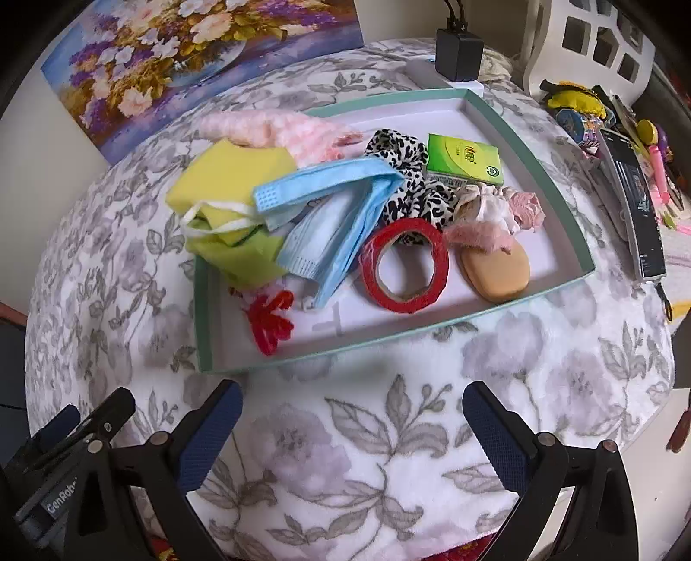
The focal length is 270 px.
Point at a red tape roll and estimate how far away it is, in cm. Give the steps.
Location: (382, 238)
Edge pixels: (388, 225), (423, 308)
Size in pixels = sqrt((423 - 388)^2 + (308 - 225)^2) = 90 px
Real size: about 5.4 cm
Depth = focal length * real size / size in pixels = 270 * 5.4 / 90 = 16.2 cm
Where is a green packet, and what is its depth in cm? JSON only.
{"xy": [454, 158], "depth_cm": 17.6}
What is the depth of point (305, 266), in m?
0.161
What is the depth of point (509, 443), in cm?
6.5
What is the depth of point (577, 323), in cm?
15.1
